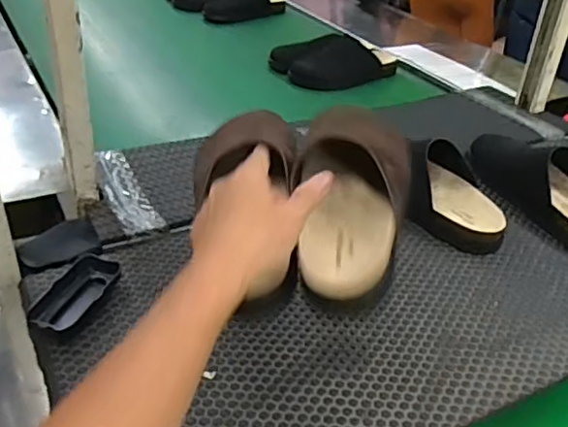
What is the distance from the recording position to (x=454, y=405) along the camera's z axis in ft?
1.84

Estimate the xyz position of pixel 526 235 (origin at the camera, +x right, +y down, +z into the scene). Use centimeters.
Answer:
(32.7, 2.9, 80.0)

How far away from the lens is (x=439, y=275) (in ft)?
2.37

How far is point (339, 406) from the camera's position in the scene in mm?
553

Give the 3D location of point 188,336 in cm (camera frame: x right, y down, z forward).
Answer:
(-5.5, 7.1, 34.2)

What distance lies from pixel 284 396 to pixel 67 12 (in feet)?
1.55

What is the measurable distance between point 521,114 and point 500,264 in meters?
0.49

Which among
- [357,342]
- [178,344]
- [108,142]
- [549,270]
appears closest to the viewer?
[178,344]

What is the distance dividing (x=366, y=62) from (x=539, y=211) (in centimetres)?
62.4

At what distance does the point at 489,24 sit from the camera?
1905mm

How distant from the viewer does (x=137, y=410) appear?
1.015ft

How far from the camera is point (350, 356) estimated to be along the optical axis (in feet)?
1.98

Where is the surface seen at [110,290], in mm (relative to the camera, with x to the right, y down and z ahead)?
(-186, 83, 638)

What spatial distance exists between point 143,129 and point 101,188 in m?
0.32

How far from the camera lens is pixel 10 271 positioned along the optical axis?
2.172 feet

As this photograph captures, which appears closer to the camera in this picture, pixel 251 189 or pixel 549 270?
pixel 251 189

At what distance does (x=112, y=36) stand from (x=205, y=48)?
259mm

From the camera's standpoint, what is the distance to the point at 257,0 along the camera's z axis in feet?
5.36

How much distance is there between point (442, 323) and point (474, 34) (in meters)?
1.47

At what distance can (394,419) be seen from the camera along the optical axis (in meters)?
0.54

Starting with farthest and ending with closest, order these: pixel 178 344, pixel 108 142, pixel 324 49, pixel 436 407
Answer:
pixel 324 49
pixel 108 142
pixel 436 407
pixel 178 344

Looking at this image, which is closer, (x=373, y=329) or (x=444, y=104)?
(x=373, y=329)

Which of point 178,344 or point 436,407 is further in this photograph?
point 436,407
